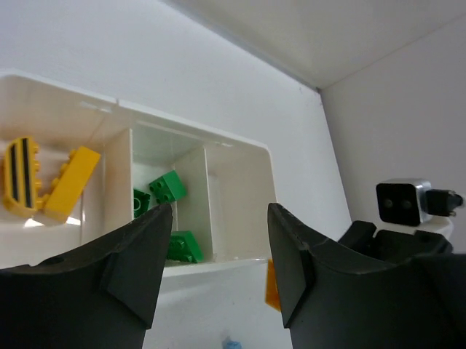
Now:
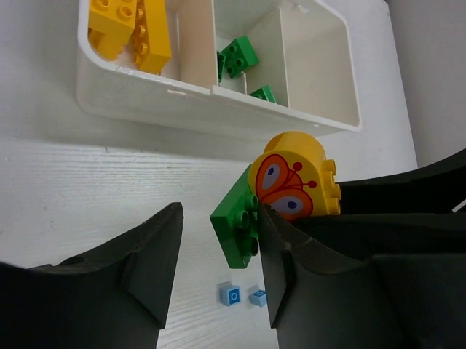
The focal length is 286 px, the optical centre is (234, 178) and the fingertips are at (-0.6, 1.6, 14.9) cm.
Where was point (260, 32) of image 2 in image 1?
[188, 164]
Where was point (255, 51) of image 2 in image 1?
[183, 184]
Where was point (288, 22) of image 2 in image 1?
[215, 153]
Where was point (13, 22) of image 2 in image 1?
out of view
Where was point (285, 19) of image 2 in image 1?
[209, 156]
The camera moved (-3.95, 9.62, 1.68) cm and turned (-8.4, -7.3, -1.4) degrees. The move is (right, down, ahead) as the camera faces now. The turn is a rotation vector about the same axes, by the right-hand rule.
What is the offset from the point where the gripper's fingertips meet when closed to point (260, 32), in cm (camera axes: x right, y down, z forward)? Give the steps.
Match in image 1: (188, 164)
Lens distortion: small
Corrected for the turn = (188, 164) rotated by (8.4, 7.3, 1.4) degrees = (225, 121)
Shift in y = 121 - 32 = 89 px
Pixels from centre = 121 - 178 = -57 px
Depth = (focal length * move down - pixels from centre * move ahead) / shift = (286 * 9.62 - (-57) * 1.68) / 89 = (2751.32 - (-95.76)) / 89 = 2847.08 / 89 = 32.0 cm
Right of the camera ≈ 2.9 cm
Down from the camera ≈ -16.6 cm
Offset = (right, down, depth) - fingertips = (2.9, -16.6, 32.0) - (-0.6, 1.6, 14.9) = (3.5, -18.2, 17.1) cm
Is that point where the fingertips would close? no
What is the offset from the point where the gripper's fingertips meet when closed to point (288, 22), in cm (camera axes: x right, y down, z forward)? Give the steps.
Match in image 1: (215, 153)
Lens distortion: small
Corrected for the turn = (215, 153) rotated by (8.4, 7.3, 1.4) degrees = (253, 110)
Shift in y = 110 - 22 = 88 px
Pixels from centre = 110 - 178 = -68 px
Depth = (focal length * move down - pixels from centre * move ahead) / shift = (286 * 9.62 - (-68) * 1.68) / 88 = (2751.32 - (-114.24)) / 88 = 2865.56 / 88 = 32.6 cm
Right of the camera ≈ 6.2 cm
Down from the camera ≈ -18.1 cm
Offset = (right, down, depth) - fingertips = (6.2, -18.1, 32.6) - (-0.6, 1.6, 14.9) = (6.8, -19.7, 17.7) cm
Is that point where the fingertips would close? no
